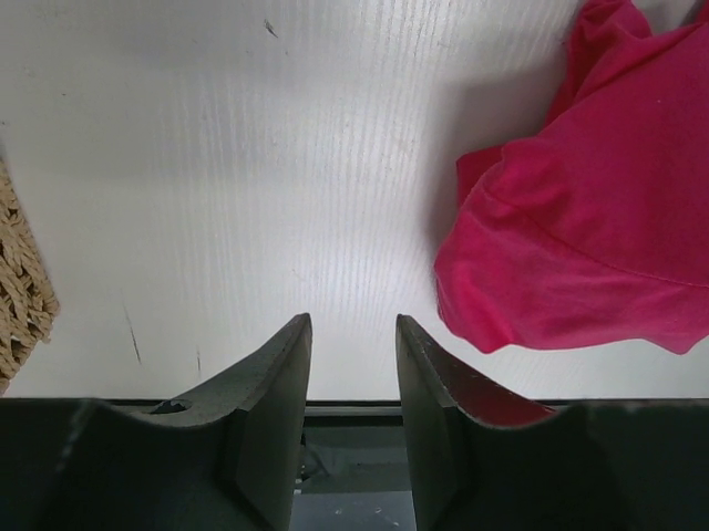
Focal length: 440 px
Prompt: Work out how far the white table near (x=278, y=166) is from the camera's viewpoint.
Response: about 0.222 m

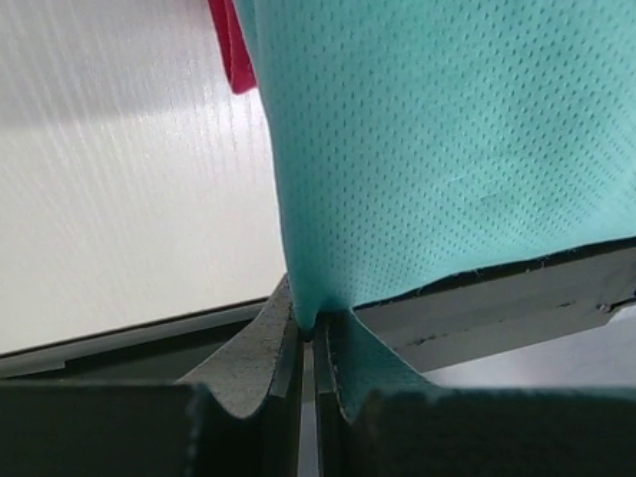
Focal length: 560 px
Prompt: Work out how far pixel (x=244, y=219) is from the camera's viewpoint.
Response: about 0.246 m

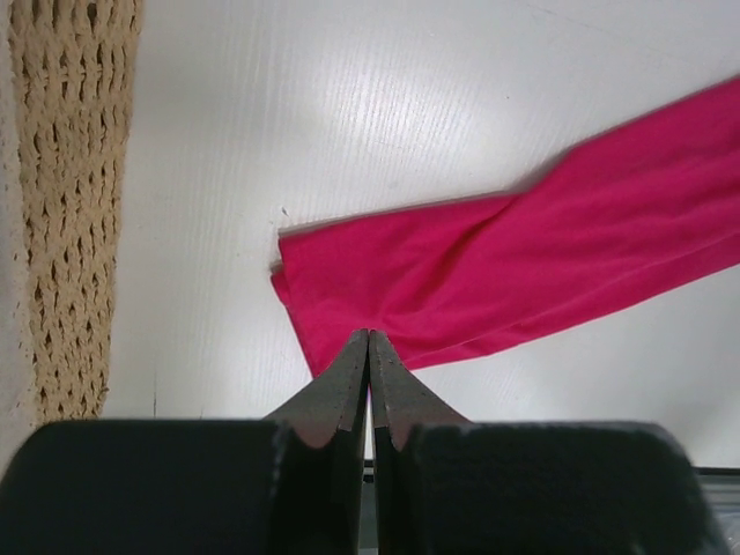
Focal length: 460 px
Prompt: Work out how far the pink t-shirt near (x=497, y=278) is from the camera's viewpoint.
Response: about 0.385 m

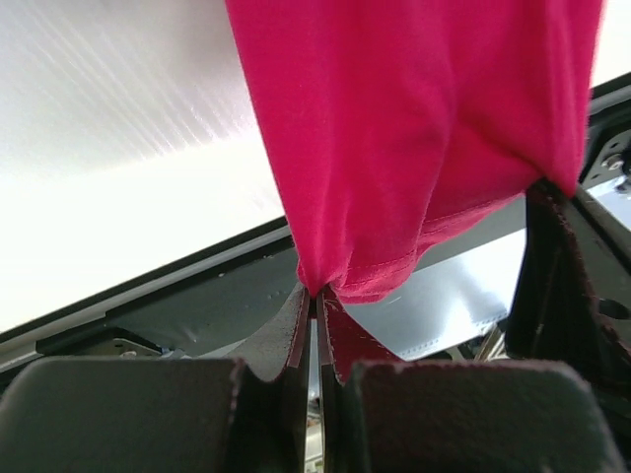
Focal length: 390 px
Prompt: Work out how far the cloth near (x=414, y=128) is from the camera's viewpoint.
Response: about 0.155 m

